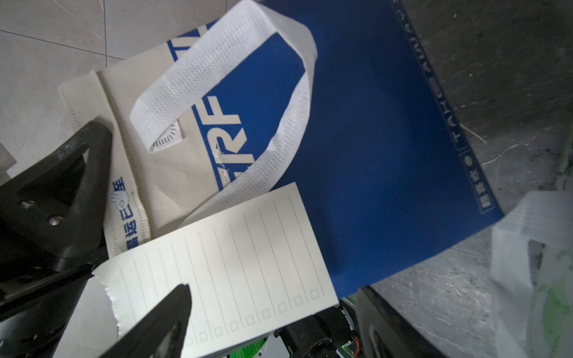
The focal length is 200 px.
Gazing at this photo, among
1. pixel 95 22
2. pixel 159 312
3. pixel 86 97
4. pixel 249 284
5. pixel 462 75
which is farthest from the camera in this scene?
pixel 95 22

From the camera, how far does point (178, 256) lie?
119 mm

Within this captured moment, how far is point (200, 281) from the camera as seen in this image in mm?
115

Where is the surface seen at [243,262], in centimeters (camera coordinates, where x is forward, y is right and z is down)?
(11.5, -1.9, 4.5)

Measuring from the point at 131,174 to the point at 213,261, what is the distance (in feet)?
0.28

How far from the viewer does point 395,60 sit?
14.8 centimetres

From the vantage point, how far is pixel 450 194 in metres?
0.14

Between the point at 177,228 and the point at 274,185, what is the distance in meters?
0.07

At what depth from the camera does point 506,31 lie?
0.22 m

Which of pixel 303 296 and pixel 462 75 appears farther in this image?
pixel 462 75

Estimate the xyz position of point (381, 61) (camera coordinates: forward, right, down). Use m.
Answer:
(0.147, 0.078, -0.081)

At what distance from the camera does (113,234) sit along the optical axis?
0.456 feet

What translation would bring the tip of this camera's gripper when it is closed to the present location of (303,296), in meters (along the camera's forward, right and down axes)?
(0.021, 0.015, 0.013)

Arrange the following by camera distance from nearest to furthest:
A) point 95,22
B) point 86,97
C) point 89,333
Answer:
point 86,97 → point 95,22 → point 89,333

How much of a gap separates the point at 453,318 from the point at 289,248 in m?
0.30

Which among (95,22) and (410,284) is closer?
(410,284)

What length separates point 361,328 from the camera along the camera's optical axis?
3.51 inches

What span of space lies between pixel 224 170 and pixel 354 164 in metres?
0.09

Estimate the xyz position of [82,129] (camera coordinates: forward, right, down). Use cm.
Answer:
(13.7, -13.3, -3.2)

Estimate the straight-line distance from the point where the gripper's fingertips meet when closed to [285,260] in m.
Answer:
0.02

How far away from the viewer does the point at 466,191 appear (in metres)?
0.14

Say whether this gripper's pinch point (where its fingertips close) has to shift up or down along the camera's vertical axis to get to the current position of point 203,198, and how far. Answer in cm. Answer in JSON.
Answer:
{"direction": "up", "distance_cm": 3.9}

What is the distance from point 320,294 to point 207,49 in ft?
0.54

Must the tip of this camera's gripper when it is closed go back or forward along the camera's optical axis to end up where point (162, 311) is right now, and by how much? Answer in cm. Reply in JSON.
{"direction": "back", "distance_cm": 2.0}

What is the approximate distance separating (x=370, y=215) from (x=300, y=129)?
2.92 inches

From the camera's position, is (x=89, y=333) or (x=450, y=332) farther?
(x=89, y=333)

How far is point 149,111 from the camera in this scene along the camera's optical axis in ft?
0.45
